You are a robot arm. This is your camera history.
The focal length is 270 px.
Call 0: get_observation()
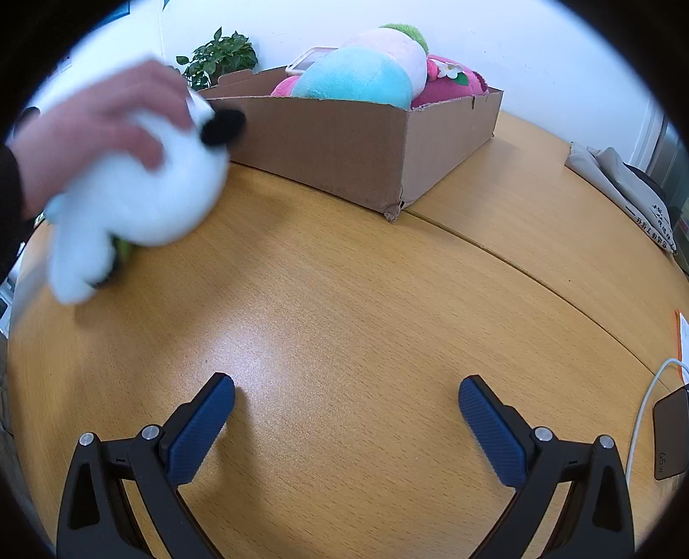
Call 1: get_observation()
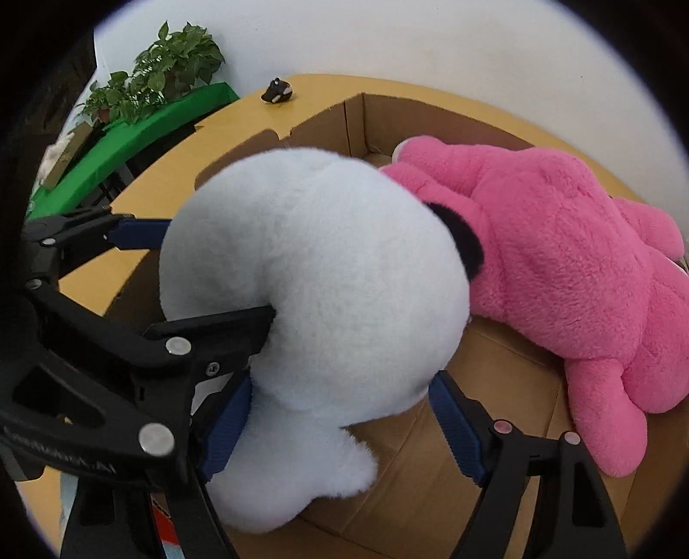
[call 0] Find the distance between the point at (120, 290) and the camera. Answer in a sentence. It's roughly 5.9 inches from the lens.
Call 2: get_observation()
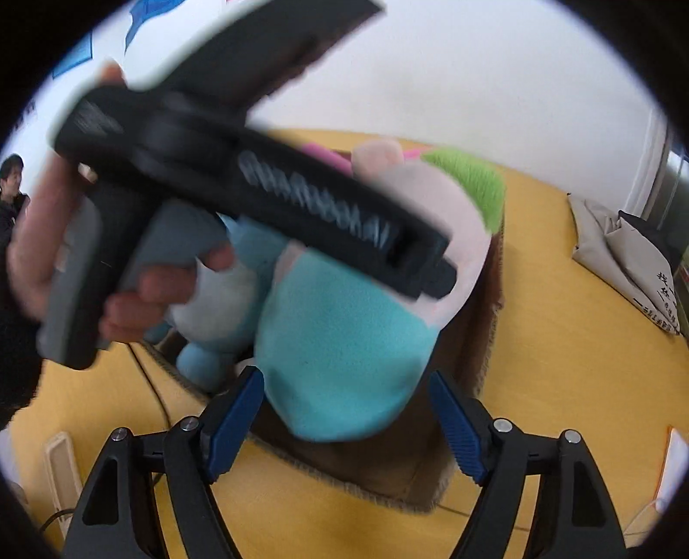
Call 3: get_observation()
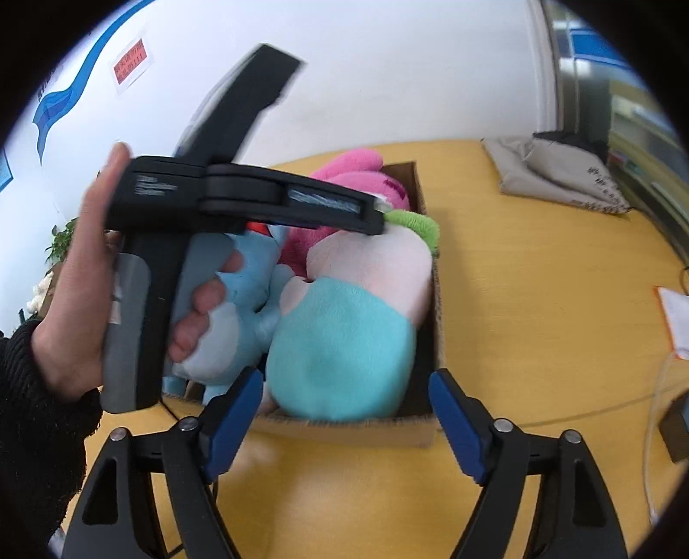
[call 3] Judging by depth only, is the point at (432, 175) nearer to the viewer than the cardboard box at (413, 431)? no
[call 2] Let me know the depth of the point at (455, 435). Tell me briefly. Roughly 3.1 inches.
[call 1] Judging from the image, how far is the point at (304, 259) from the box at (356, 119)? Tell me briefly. approx 9.4 inches
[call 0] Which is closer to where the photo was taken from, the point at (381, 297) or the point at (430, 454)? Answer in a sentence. The nearer one is the point at (430, 454).
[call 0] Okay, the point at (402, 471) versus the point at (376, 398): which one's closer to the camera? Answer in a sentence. That's the point at (402, 471).
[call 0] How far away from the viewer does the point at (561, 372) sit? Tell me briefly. About 4.3 inches.
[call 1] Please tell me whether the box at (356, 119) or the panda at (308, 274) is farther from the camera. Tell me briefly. The box, I'd say.
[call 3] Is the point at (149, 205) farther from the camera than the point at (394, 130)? no
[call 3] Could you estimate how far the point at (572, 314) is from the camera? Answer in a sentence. It's 8.4 inches away.
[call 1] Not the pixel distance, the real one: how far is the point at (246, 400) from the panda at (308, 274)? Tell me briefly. Straight line: 2.3 inches.
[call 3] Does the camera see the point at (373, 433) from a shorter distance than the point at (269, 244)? yes
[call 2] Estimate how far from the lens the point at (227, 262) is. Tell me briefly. Approximately 3.9 inches.
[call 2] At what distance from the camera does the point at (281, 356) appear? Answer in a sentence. The point at (281, 356) sits about 5.0 inches away.
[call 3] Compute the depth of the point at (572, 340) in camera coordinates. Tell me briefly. About 7.7 inches.
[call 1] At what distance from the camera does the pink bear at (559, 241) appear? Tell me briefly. Depth: 4.2 inches.
